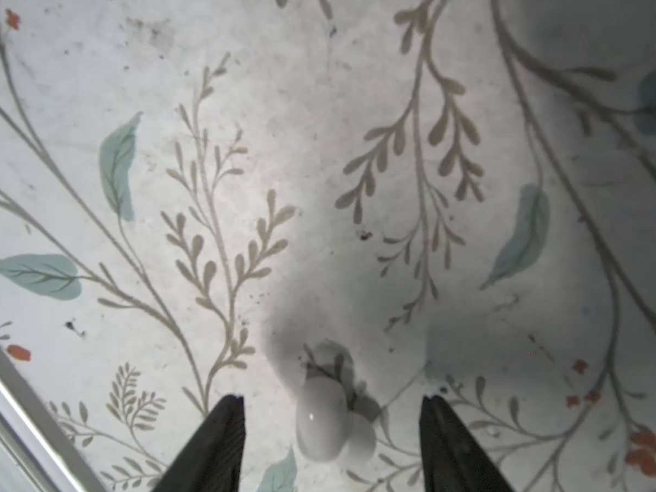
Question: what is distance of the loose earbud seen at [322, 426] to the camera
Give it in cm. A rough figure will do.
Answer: 11

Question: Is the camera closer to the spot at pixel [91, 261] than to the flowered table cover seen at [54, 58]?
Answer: no

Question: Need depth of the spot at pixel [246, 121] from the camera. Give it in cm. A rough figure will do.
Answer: 9

